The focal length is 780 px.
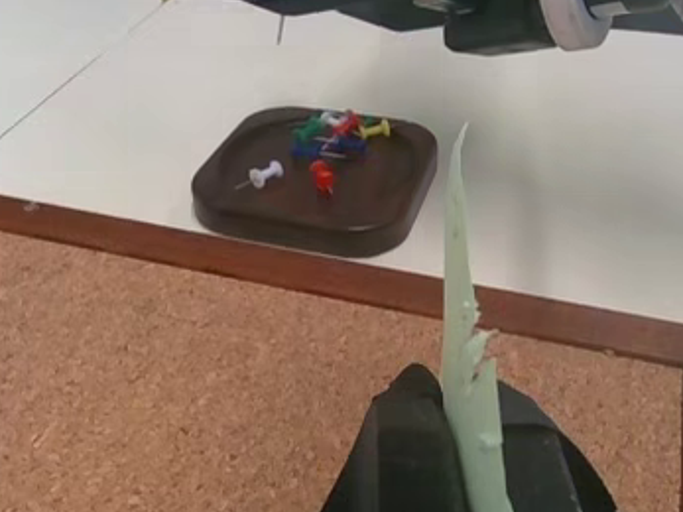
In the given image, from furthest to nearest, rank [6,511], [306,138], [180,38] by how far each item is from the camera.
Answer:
[180,38], [306,138], [6,511]

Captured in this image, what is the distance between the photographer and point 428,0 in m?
0.254

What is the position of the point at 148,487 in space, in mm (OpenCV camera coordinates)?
(-49, 59, 193)

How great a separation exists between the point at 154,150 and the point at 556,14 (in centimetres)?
19.7

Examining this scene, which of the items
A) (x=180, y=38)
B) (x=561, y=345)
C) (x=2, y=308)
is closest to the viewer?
(x=561, y=345)

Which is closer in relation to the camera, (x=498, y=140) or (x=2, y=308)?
(x=2, y=308)

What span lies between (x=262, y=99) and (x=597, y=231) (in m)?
0.188

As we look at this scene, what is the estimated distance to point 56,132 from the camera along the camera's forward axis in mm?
380

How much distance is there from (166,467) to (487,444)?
14.5 cm

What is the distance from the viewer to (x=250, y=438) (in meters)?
0.205

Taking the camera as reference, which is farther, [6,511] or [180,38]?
[180,38]

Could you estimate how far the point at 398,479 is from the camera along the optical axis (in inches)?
2.59

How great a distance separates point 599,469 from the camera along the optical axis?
19.3 cm

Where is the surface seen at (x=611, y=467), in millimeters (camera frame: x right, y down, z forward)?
(70, 55, 194)

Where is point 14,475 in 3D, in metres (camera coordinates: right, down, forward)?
(-0.084, 0.057, 0.197)

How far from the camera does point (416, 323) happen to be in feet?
0.794

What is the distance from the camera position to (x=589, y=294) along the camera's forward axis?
266mm

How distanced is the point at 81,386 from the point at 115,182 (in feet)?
0.449

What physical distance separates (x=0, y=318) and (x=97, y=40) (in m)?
0.271

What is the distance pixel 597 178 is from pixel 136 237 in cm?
19.2

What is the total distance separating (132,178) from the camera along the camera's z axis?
1.124 feet

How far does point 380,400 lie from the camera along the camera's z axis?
7.9 centimetres

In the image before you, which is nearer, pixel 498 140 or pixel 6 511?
pixel 6 511
